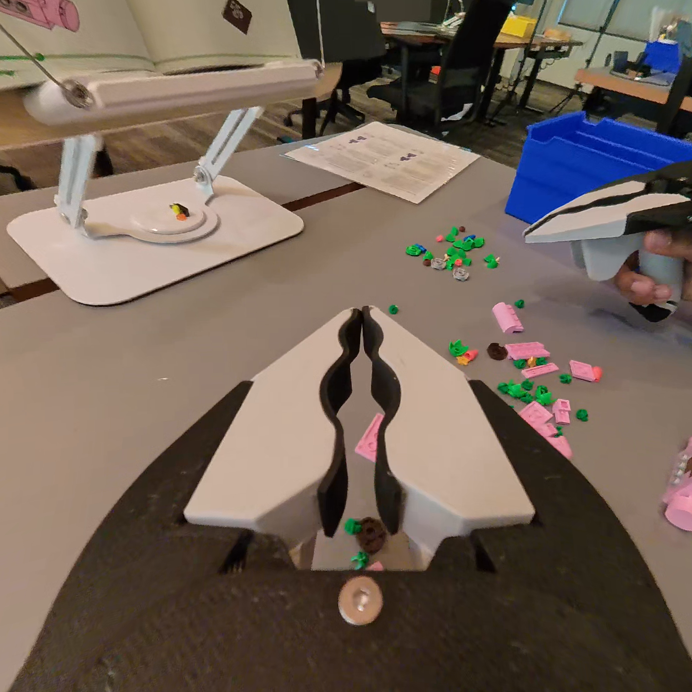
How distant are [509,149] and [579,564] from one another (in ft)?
12.740

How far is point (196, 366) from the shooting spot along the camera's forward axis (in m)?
0.256

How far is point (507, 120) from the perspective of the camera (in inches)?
152.93

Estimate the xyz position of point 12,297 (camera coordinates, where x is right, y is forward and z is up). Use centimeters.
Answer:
(-25.0, 29.3, 3.7)

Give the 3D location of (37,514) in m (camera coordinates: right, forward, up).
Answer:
(-0.147, 0.184, -0.081)

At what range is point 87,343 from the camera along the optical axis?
0.858 feet

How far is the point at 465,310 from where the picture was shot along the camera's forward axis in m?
0.330

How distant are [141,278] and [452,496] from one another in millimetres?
318

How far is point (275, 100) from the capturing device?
0.292 meters

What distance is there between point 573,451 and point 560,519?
21.1 centimetres

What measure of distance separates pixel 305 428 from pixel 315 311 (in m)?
0.233

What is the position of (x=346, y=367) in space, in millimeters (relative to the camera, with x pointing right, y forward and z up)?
(0, 103, -6)

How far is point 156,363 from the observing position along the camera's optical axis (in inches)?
10.03

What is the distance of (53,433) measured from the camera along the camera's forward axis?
214 mm

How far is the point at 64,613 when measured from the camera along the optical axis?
0.054m

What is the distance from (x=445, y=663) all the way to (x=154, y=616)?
0.125ft

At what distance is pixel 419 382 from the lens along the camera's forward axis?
0.095 m

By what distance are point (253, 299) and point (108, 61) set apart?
0.534 ft
